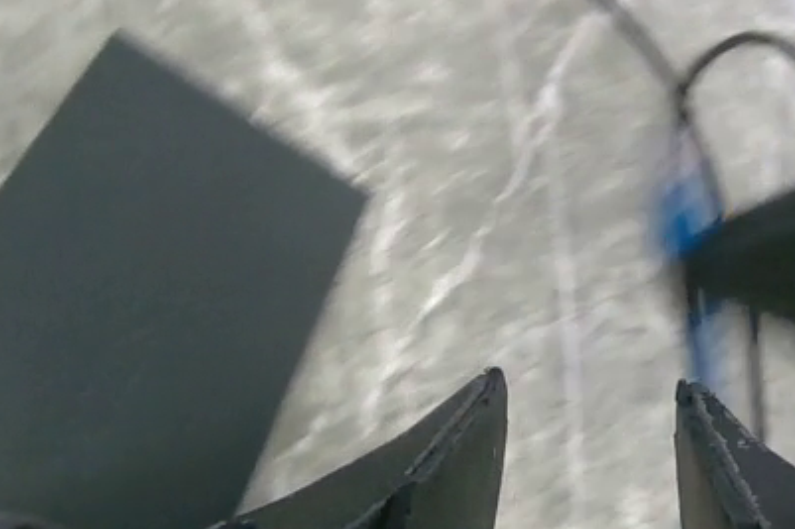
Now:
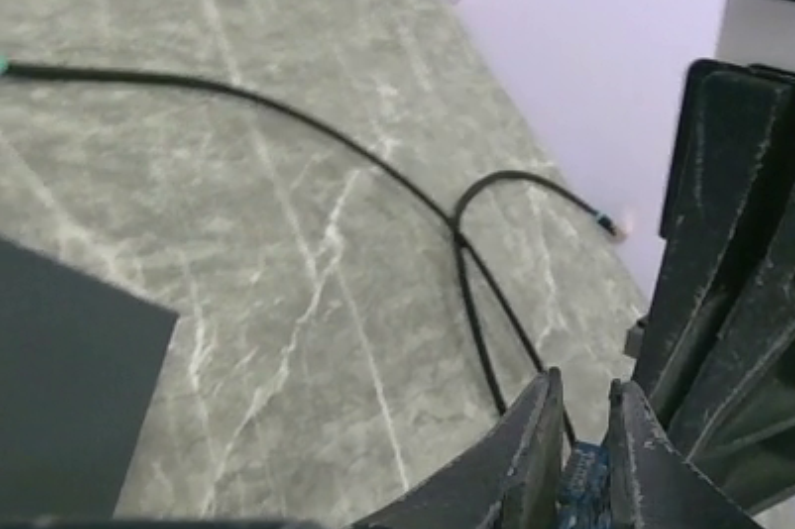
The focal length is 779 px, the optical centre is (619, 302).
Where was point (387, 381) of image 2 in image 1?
[577, 280]
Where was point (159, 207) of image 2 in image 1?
[372, 47]
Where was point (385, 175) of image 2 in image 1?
[616, 27]
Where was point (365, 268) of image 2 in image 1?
[577, 141]
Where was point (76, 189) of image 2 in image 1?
[289, 17]
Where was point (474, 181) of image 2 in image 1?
[715, 41]
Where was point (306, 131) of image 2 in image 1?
out of view
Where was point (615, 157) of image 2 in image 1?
out of view
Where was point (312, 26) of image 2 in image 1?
out of view
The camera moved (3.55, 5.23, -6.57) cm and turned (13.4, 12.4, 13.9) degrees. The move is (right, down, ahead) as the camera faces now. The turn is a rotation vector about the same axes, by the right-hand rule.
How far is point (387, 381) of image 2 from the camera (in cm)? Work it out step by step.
Match in image 1: (577, 280)
Lens distortion: small
Corrected for the turn = (577, 280) rotated by (-13.4, -12.4, -13.9) degrees = (420, 499)
Parallax in y = 499 - 381 = 118 px
Pixels from centre = 499 - 302 = 197 px
Depth = (focal length * move down - pixels from centre * move ahead) / parallax = (779 * 5.23 - 197 * (-6.57)) / 118 = (4074.17 - (-1294.29)) / 118 = 5368.46 / 118 = 45.5 cm
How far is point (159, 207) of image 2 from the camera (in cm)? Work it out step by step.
Match in image 1: (372, 47)
Lens distortion: small
Corrected for the turn = (372, 47) rotated by (-13.4, -12.4, -13.9) degrees = (148, 312)
Parallax in y = 312 - 207 = 105 px
Pixels from centre = 312 - 302 = 10 px
Depth = (focal length * move down - pixels from centre * move ahead) / parallax = (779 * 5.23 - 10 * (-6.57)) / 105 = (4074.17 - (-65.7)) / 105 = 4139.87 / 105 = 39.4 cm
